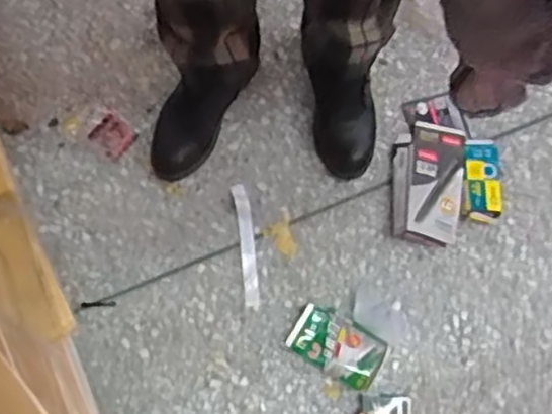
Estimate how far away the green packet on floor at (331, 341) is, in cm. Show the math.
Edge pixels: (296, 320), (378, 373)
Physical size ≈ 14.5 cm
Size in the image = sqrt((378 - 296)^2 + (373 - 320)^2) = 98 px
Focal length ≈ 710 px
Distance from the camera = focal length * physical size / size in the image = 710 * 14.5 / 98 = 105.1 cm
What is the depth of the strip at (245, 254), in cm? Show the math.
Edge pixels: (238, 183), (254, 309)
Physical size ≈ 19.7 cm
Size in the image = sqrt((254 - 238)^2 + (309 - 183)^2) = 127 px
Distance from the camera = focal length * physical size / size in the image = 710 * 19.7 / 127 = 110.1 cm
